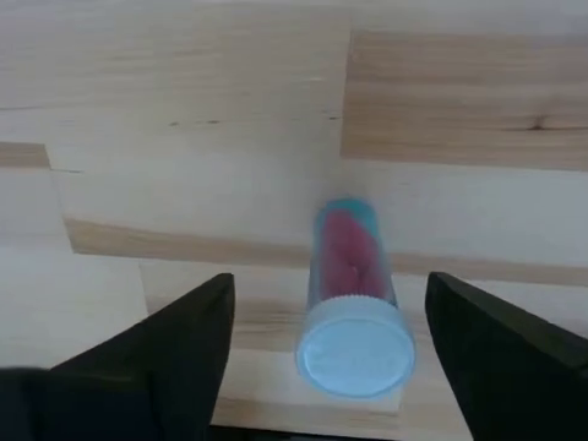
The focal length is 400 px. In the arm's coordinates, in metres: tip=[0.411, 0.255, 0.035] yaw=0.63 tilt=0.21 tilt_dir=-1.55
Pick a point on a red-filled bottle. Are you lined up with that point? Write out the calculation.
Red-filled bottle: pixel (352, 305)
Going straight down, the gripper lands at: (332, 289)
Offset right in the image ≈ 0.005 m
Offset up in the image ≈ 0.014 m (measured in the arm's xy plane; from this camera angle, the point appears below the landing spot)
Image right, in the arm's axes = (cos(yaw), sin(yaw)) = (cos(0.63), sin(0.63)) = (0.808, 0.589)
Image up, in the arm's axes = (-sin(yaw), cos(yaw)) = (-0.589, 0.808)
Move = offset right × image right + offset up × image up = 0.005 × (0.808, 0.589) + 0.014 × (-0.589, 0.808) = (-0.004, 0.014) m
New position = tip + move = (0.411, 0.255) + (-0.004, 0.014) = (0.407, 0.269) m
Distance to move = √((-0.004)² + 0.014²) = 0.015 m
Lined up (within 0.02 m)? 0.015 < 0.02, so yes
